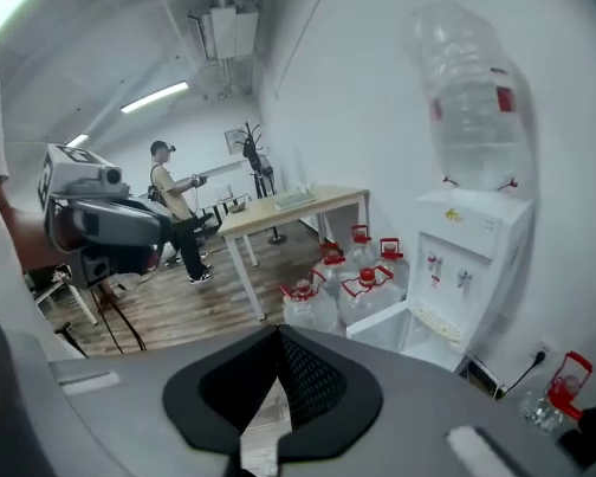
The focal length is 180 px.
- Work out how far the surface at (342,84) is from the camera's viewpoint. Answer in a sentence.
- Seen from the camera, the surface at (342,84) lies at a depth of 97.9 cm.
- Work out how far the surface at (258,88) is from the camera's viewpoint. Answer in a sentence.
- Seen from the camera, the surface at (258,88) lies at a depth of 293.8 cm.
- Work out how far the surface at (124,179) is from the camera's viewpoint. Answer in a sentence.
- Seen from the camera, the surface at (124,179) lies at a depth of 304.0 cm.
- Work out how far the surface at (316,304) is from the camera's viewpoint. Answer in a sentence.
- Seen from the camera, the surface at (316,304) lies at a depth of 75.5 cm.
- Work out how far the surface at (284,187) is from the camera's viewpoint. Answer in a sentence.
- Seen from the camera, the surface at (284,187) lies at a depth of 355.8 cm.
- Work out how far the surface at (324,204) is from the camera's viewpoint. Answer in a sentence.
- Seen from the camera, the surface at (324,204) lies at a depth of 113.8 cm.
